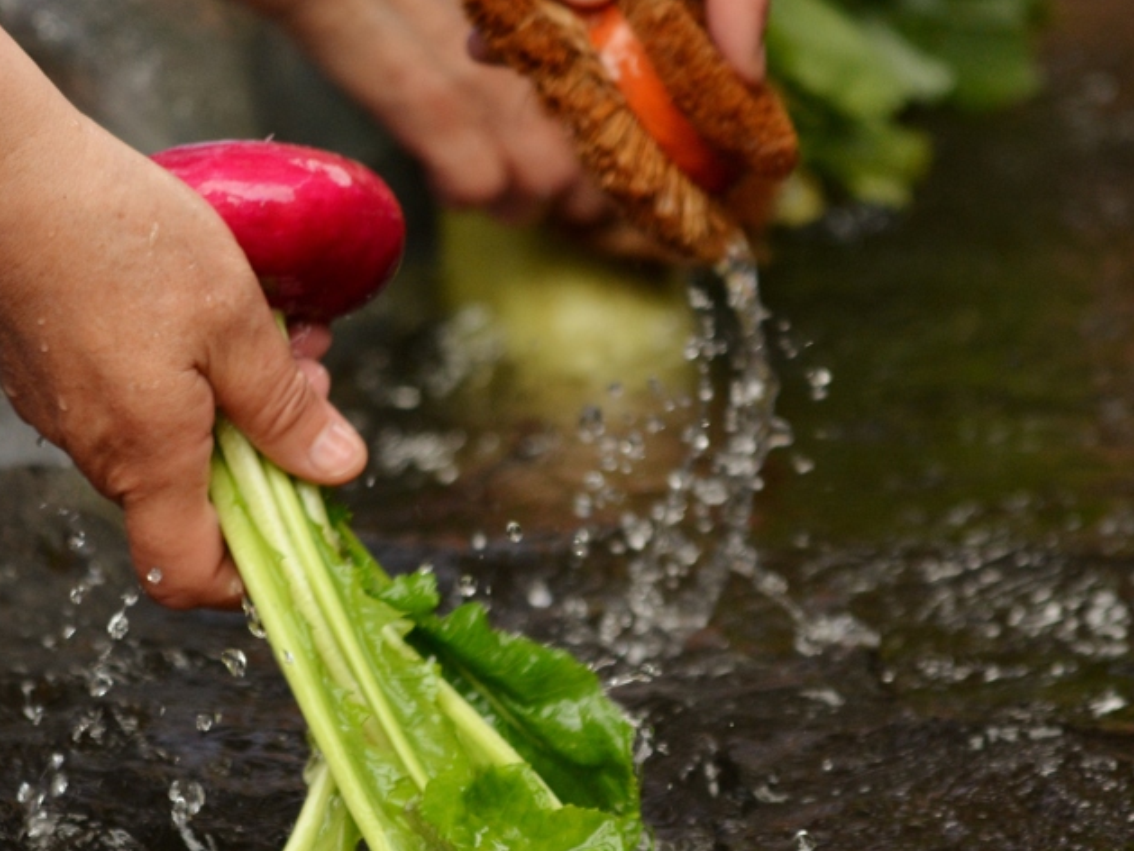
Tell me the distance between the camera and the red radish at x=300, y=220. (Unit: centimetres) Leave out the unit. 69.1
